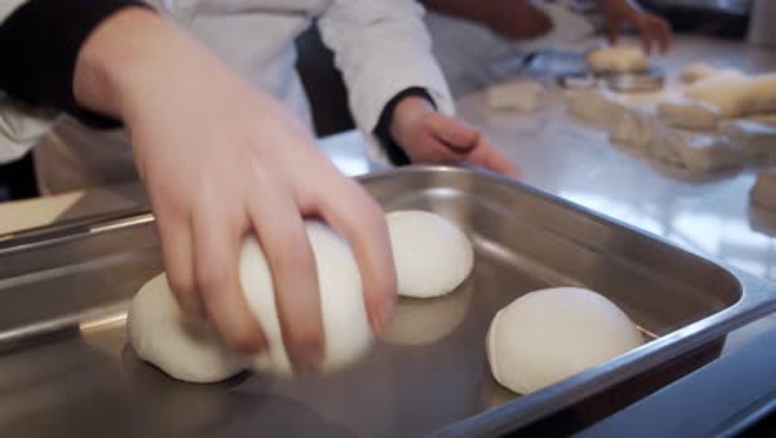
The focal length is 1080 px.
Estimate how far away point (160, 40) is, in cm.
57.7
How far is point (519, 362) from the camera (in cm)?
70.0
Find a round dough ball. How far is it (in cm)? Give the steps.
Pixel: (556, 337)
Edges: (488, 354), (629, 319)
Size in pixels = sqrt((629 - 488)^2 + (354 - 319)^2) = 145 px
True size ≈ 9.5 cm
Depth = focal length * true size / size in pixels = 1080 * 9.5 / 145 = 70.8 cm
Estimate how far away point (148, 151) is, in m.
0.543
